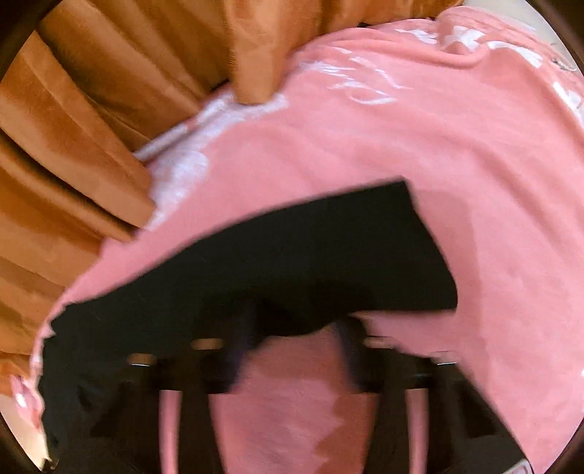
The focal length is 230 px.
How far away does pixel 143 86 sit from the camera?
21.2 cm

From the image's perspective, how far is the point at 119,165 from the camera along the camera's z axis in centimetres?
19.5

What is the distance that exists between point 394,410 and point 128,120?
412mm

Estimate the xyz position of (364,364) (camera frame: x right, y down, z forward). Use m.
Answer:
(0.026, 0.043, 0.069)

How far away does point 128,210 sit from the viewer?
0.646 ft

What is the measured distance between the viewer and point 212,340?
0.08 metres

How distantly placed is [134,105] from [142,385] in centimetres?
35.7

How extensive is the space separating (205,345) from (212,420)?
0.121 ft

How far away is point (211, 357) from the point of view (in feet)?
0.24

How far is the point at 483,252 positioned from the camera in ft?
0.30

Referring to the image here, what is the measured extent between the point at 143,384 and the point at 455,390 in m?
0.11

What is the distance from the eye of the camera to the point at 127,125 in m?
0.24

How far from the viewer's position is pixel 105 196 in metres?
0.17

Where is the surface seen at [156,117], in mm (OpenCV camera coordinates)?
(-211, -200, 266)

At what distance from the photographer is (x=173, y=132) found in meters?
0.25

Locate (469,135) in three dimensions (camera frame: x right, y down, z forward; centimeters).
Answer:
(13.9, -8.5, 11.7)
